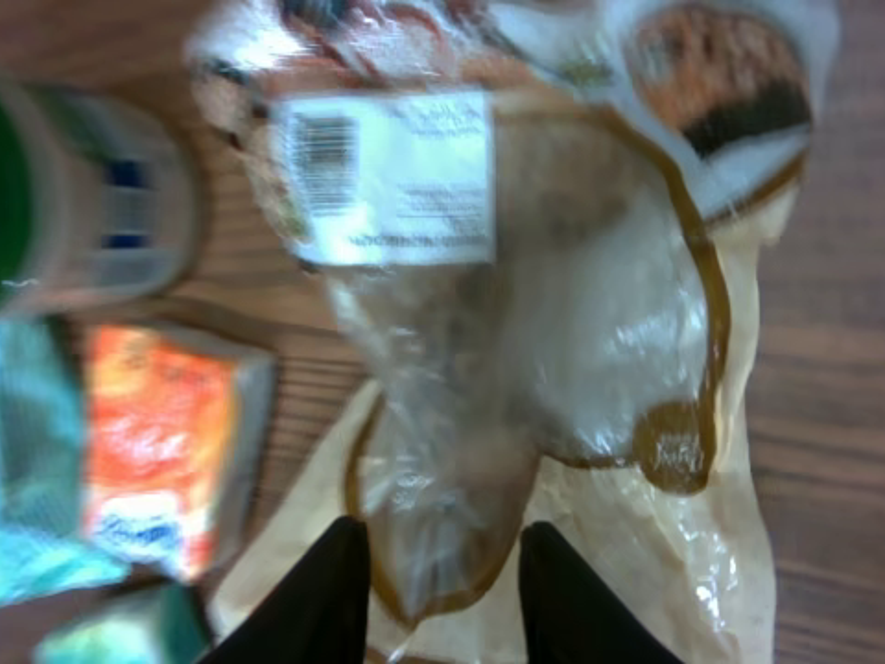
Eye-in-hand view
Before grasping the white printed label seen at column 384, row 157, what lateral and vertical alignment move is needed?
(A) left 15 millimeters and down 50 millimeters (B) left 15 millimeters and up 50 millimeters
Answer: B
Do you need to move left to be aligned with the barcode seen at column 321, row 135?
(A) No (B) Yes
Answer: B
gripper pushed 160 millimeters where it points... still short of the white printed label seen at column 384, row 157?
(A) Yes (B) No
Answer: B
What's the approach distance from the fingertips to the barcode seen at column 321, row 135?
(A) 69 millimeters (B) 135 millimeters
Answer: A
